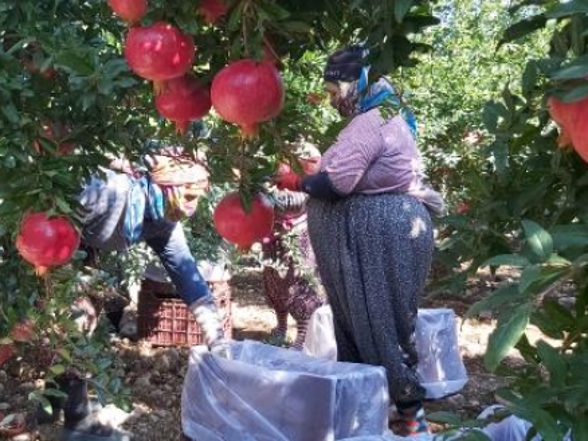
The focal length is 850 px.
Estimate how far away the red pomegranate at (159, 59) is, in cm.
119.0
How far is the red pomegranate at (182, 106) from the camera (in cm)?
129.6
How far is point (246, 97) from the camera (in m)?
1.149
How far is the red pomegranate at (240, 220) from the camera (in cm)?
153.9
